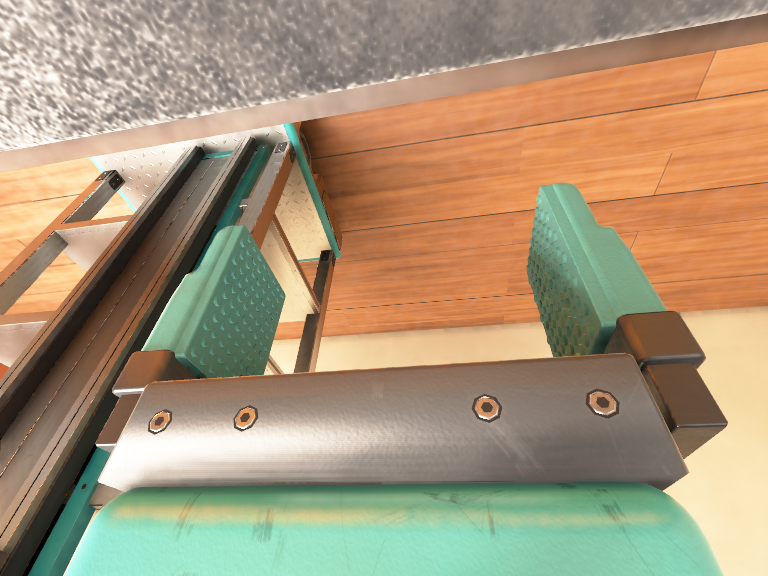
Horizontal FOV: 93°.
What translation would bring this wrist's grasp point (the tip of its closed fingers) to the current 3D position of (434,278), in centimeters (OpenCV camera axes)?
(19.4, -2.3, 129.7)

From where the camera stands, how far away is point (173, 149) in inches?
35.86

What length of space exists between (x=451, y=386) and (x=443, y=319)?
1584mm

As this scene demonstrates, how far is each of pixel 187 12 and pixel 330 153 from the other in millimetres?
876

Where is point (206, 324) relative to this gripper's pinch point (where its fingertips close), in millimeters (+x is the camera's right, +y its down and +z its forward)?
(-51, 24, -32)

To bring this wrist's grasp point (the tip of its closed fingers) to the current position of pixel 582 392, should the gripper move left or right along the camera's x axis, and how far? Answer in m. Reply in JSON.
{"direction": "right", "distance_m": 0.029}

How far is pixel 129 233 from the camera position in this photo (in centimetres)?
66.3

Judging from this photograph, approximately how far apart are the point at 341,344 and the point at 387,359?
24.2cm

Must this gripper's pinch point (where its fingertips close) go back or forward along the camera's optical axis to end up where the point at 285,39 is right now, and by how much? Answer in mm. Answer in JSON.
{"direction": "forward", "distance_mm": 86}

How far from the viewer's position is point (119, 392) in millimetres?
84

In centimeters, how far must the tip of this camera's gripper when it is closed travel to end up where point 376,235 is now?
115.8

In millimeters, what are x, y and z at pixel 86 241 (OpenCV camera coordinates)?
(-662, -103, 812)

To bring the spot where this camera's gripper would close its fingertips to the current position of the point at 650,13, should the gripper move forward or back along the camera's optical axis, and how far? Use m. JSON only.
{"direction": "forward", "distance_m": 0.070}

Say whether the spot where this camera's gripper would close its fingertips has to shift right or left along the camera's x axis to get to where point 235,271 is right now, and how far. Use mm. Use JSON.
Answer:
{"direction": "left", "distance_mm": 50}

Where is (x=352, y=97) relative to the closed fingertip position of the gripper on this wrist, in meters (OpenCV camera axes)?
(-0.028, -0.136, 0.156)

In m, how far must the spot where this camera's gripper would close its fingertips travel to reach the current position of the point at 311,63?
0.164

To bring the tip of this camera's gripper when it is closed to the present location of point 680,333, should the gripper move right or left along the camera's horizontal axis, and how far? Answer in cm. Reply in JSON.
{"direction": "right", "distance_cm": 5.3}

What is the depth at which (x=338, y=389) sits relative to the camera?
0.068 meters

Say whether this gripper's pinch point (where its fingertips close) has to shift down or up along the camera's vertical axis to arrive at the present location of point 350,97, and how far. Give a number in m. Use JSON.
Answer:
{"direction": "up", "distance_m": 0.136}

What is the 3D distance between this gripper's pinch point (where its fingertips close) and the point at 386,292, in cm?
137.1
